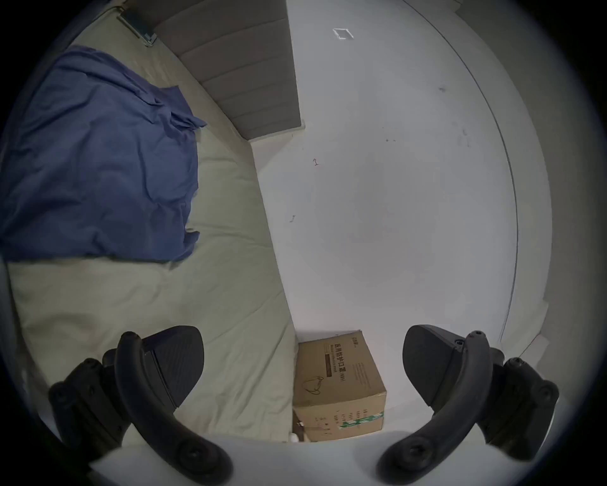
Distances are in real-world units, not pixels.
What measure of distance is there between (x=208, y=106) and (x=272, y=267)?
863mm

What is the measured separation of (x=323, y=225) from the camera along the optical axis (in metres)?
1.139

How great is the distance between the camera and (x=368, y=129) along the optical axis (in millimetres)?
1038

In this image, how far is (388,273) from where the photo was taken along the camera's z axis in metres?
1.161

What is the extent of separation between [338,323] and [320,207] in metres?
0.833

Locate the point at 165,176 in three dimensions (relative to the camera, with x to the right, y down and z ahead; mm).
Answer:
(-279, -136, 276)

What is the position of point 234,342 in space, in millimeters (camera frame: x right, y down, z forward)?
(-188, 268, 420)

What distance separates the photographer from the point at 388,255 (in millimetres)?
1145

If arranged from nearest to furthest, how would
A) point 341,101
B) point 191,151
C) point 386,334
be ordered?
1. point 191,151
2. point 341,101
3. point 386,334

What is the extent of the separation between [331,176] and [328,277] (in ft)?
2.165

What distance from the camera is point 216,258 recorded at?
444 mm

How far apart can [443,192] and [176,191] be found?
1.550m

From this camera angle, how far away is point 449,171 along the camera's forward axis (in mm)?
1038

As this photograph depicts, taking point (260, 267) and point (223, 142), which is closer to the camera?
point (223, 142)

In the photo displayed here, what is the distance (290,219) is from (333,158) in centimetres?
49.2

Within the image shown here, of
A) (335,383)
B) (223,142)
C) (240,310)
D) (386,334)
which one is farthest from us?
(386,334)

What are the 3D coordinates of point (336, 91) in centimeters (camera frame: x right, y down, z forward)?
(24.3, -111.7, 100.2)

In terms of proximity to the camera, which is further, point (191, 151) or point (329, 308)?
point (329, 308)

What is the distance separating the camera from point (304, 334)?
124.4 centimetres

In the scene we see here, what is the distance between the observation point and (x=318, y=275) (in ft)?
3.877

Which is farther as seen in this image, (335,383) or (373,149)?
(373,149)

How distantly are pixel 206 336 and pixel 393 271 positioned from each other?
3.888 feet

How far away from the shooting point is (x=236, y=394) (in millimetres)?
328
